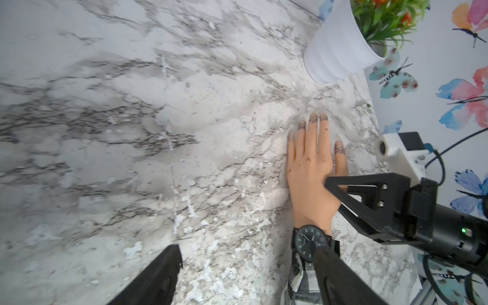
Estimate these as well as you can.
Find the left/right offset of the watch at column 309, row 237 relative to the tips of the gripper. [mm] Count right as positive.
81

would 57 mm of forward travel leave the gripper short of the watch at column 309, row 237
Write 1 for yes and 0 for no.
1

